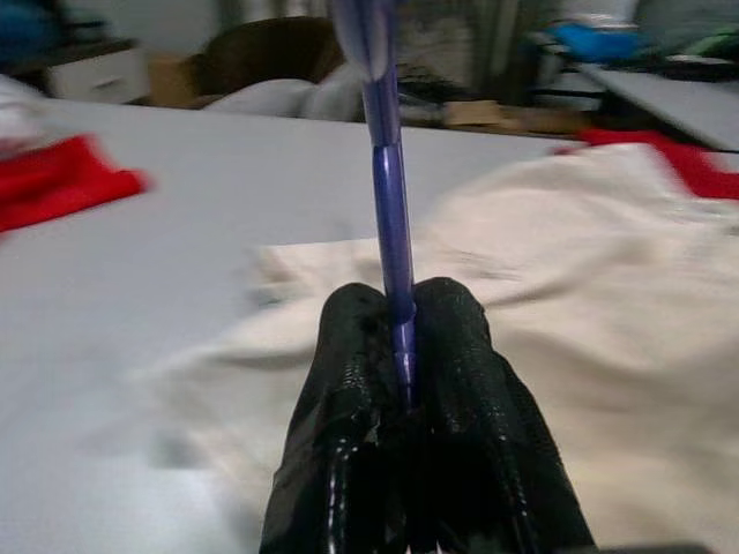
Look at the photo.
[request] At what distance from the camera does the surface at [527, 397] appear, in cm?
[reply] 6.6
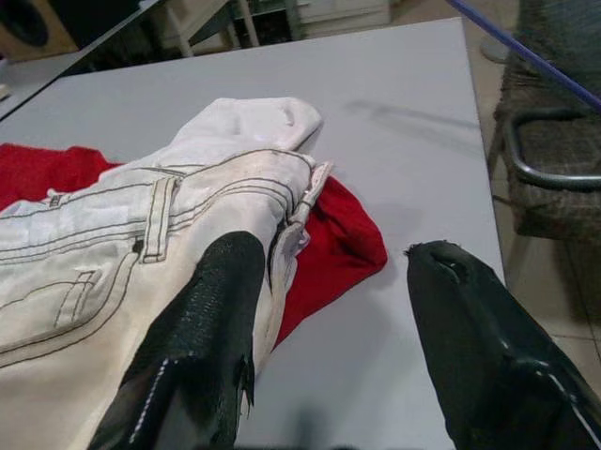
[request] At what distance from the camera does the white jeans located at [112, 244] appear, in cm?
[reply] 22.6
